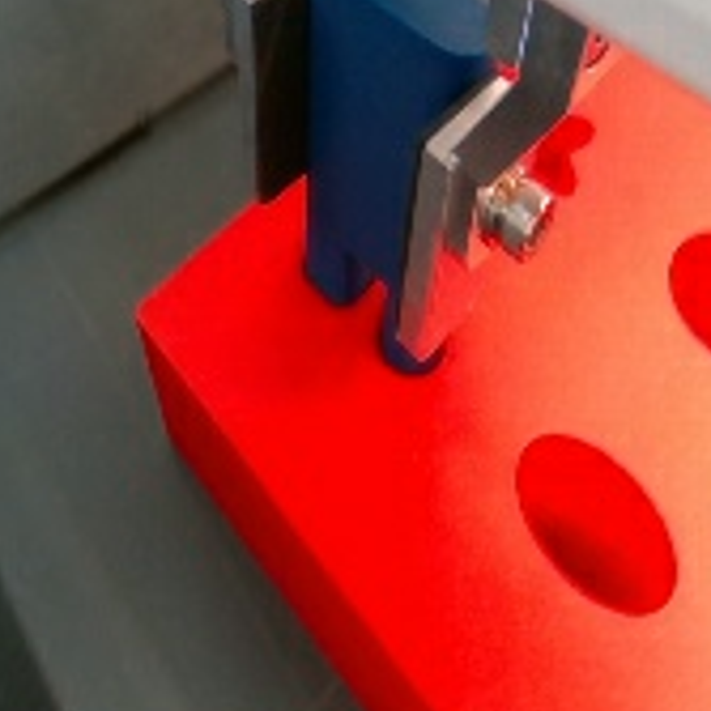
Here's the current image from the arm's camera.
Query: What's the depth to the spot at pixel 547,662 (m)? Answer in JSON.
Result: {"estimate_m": 0.136}
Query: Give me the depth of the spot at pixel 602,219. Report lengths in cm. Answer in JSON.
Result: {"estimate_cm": 18.8}
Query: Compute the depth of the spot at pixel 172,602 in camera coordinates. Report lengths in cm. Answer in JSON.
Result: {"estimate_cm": 18.5}
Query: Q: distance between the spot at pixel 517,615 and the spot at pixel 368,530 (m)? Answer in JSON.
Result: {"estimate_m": 0.034}
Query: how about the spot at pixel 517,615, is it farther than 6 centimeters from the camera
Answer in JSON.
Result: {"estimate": true}
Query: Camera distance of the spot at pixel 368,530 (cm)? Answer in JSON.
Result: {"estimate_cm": 14.8}
